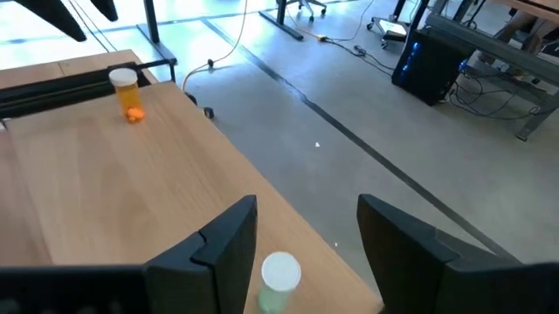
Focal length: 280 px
Can you work out the 3D position of the yellow bottle relative to the camera? Please use x right, y down, z forward and give the numbers in centimetres.
Answer:
(-17.7, -8.8, 30.8)
